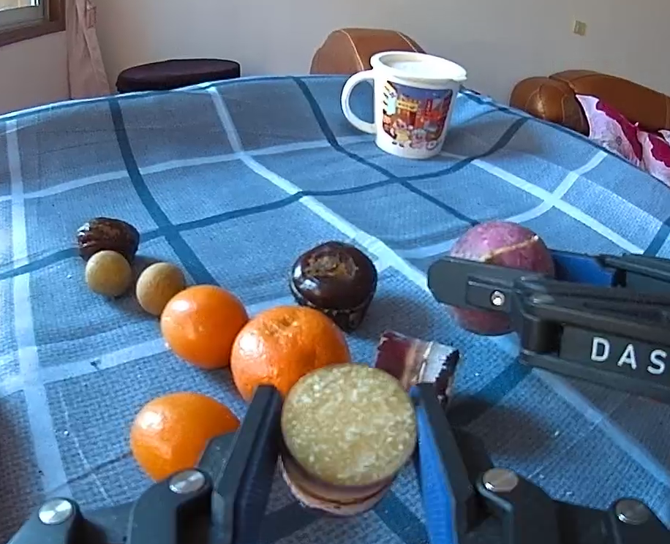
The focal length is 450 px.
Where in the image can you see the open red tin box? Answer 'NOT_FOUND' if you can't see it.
NOT_FOUND
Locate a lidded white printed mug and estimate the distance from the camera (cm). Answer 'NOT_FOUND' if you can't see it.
x=410, y=104, 41.3 cm
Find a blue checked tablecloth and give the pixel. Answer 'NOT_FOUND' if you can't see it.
x=284, y=192
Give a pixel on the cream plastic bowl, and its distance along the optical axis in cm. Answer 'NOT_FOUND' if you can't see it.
NOT_FOUND
